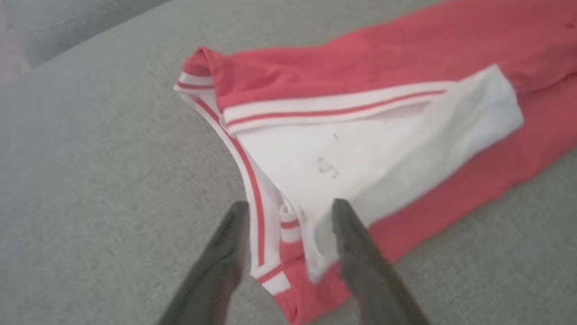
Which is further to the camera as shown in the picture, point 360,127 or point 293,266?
point 360,127

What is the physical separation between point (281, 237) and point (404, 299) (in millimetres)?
78

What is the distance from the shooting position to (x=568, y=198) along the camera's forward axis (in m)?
0.16

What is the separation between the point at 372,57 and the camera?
181 mm

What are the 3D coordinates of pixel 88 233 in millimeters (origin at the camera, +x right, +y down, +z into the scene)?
(-120, 42, 161)

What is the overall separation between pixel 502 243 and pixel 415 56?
124 mm

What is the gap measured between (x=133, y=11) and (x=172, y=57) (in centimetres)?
24.4

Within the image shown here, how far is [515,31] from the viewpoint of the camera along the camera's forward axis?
19.6 centimetres

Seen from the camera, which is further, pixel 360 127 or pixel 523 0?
pixel 523 0

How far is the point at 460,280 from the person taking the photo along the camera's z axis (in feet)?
0.45

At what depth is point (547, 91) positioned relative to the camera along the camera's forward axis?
7.08 inches

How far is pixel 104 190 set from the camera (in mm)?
175

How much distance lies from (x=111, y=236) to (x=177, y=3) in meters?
0.25

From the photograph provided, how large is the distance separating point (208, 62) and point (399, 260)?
0.507 ft

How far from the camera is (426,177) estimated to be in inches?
4.99

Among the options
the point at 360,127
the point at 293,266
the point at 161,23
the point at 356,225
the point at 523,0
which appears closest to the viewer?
the point at 356,225

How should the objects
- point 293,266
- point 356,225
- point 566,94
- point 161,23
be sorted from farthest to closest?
point 161,23 > point 566,94 > point 293,266 > point 356,225

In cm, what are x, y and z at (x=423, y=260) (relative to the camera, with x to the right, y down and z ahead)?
(7.2, 5.2, 14.4)

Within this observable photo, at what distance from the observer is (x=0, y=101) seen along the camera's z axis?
24.3 cm

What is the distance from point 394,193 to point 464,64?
110mm

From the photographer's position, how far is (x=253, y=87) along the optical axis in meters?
0.17

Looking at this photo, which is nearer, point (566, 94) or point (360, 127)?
point (360, 127)

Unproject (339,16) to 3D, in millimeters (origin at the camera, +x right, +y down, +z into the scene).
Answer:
(43, -122, 240)
